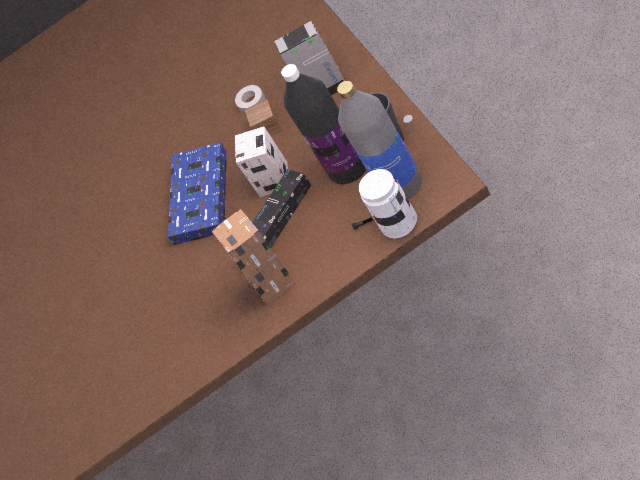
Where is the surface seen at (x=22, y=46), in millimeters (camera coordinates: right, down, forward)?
(-699, -454, 4169)

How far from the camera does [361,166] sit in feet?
11.592

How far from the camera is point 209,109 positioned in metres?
3.815

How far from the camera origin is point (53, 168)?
3895 mm

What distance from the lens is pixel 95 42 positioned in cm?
407.9

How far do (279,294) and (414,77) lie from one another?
64.88 inches

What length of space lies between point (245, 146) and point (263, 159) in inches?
1.88

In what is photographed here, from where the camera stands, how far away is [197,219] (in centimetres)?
360.3

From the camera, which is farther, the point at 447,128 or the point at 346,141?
the point at 447,128

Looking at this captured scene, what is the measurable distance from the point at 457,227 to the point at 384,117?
132.9 cm

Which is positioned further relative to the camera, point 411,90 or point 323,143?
point 411,90

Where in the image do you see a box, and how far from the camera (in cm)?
(310, 56), 360.5 cm

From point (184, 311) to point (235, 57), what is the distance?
652mm

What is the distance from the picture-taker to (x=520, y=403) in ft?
13.901

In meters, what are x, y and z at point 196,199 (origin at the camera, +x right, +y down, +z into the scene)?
(-0.253, -0.083, 3.636)

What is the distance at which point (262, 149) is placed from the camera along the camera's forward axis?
3515 millimetres

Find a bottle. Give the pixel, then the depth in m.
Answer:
(376, 137), 3.316 m

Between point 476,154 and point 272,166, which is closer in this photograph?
point 272,166

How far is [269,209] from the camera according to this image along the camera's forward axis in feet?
11.588
